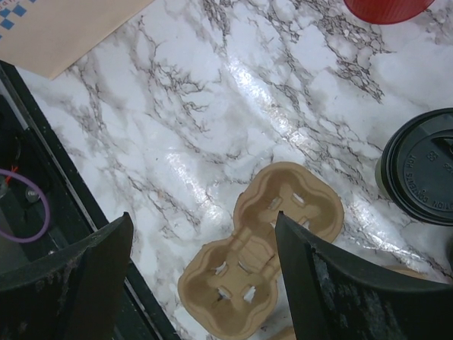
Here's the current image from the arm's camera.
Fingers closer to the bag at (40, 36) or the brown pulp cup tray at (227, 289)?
the brown pulp cup tray
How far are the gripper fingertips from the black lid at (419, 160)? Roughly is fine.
0.18 meters
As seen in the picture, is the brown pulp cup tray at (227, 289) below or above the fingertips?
below
